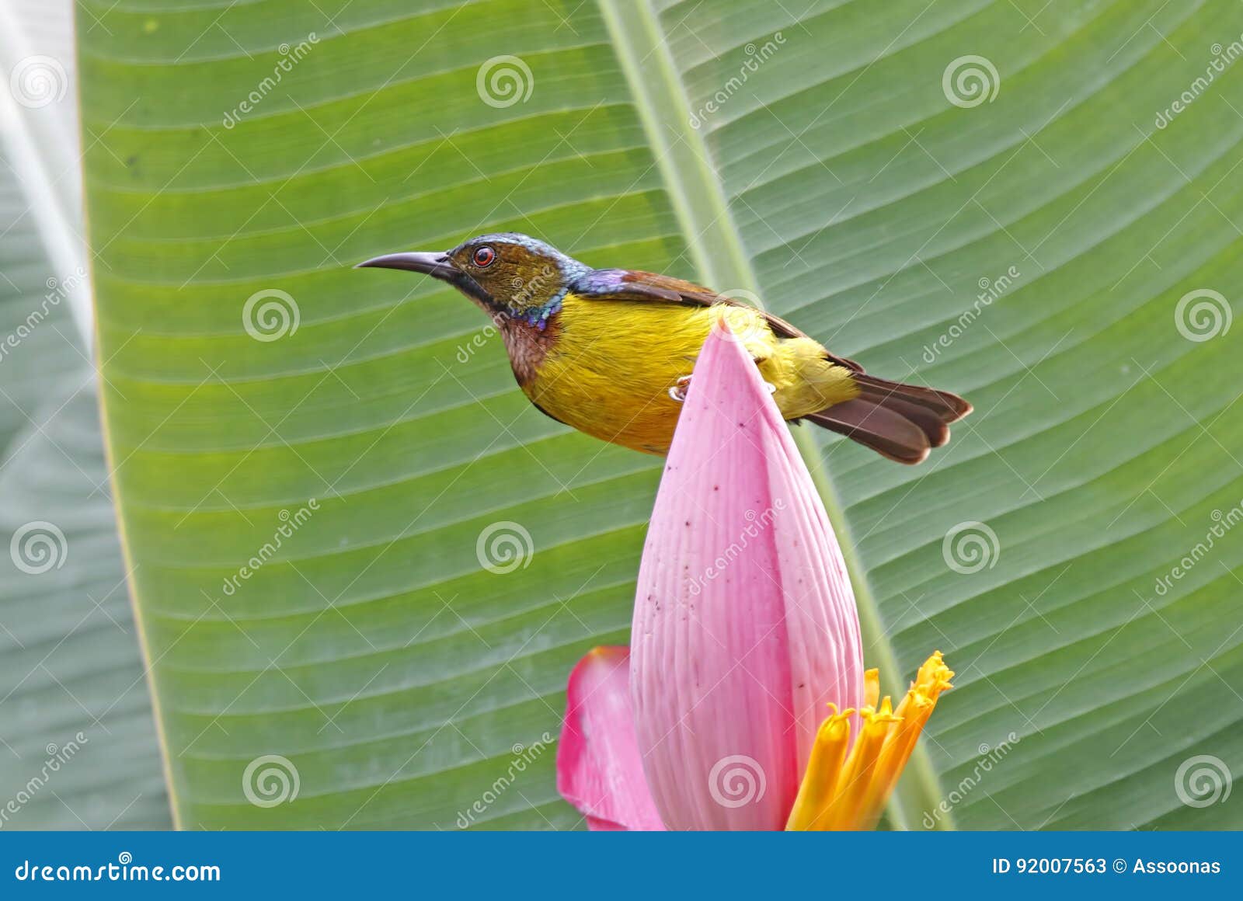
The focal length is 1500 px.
[request] Looking at the sunbird at x=659, y=342, how wide is it?
Options: 3.9 centimetres | 7.6 centimetres
[reply] 3.9 centimetres
[request] What's the z-distance of the sunbird at x=659, y=342 from the camera?
Options: 68.7 centimetres | 33.7 centimetres
[reply] 33.7 centimetres
[request] Tell me the actual length of the sunbird at x=659, y=342.
Options: 27.6 centimetres | 13.8 centimetres
[reply] 13.8 centimetres
[request] distance camera the spotted pink petal at x=739, y=610
Options: 26.6 centimetres | 59.5 centimetres | 39.8 centimetres | 89.0 centimetres
[reply] 26.6 centimetres
